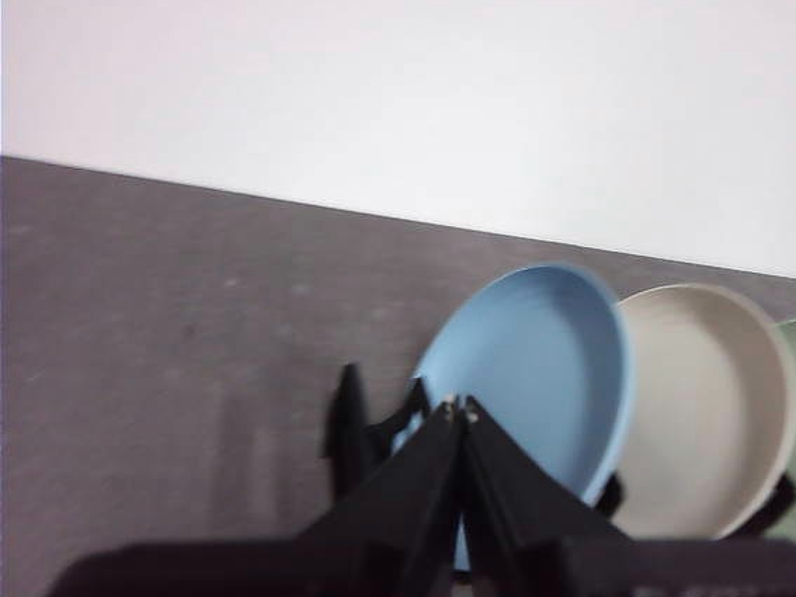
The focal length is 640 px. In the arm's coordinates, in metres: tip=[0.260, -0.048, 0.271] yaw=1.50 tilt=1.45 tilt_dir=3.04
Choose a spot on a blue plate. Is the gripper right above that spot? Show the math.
Blue plate: at (541, 358)
Spot straight below the gripper: below the image
Offset right in the image ~ 0.099 m
Offset up in the image ~ 0.261 m
Image right, in the arm's axes = (cos(yaw), sin(yaw)) = (cos(1.50), sin(1.50)) = (0.071, 0.997)
Image up, in the arm's axes = (-sin(yaw), cos(yaw)) = (-0.997, 0.071)
Move = offset right * image right + offset up * image up = 0.099 * (0.071, 0.997) + 0.261 * (-0.997, 0.071) = (-0.253, 0.117) m
Goal = tip + move = (0.260, -0.048) + (-0.253, 0.117) = (0.007, 0.069) m
Length of the move = sqrt((-0.253)**2 + 0.117**2) = 0.279 m
Lined up (within 0.02 m)? 0.279 >= 0.02, so no
